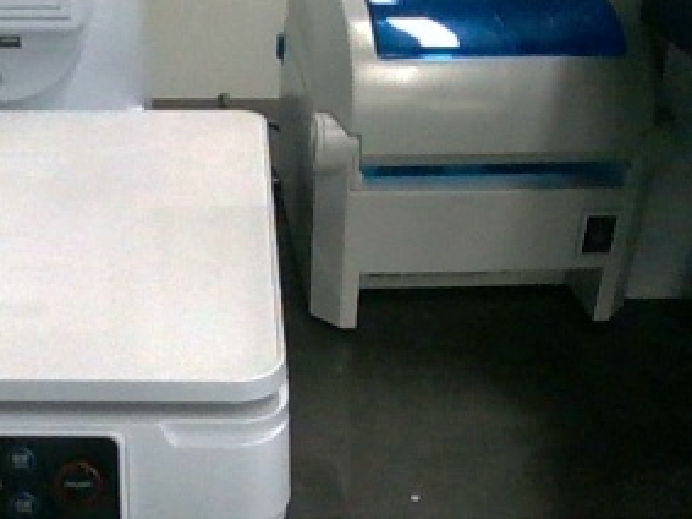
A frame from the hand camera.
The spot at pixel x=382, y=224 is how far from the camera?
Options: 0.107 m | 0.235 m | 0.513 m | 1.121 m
0.513 m
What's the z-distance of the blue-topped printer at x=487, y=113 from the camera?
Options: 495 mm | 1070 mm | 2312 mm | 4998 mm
495 mm
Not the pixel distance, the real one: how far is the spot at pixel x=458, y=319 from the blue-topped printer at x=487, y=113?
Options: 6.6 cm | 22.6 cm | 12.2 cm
12.2 cm
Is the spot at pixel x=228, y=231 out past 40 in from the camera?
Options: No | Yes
No
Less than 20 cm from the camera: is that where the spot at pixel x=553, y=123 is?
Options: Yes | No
No
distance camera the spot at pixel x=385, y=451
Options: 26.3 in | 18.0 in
18.0 in
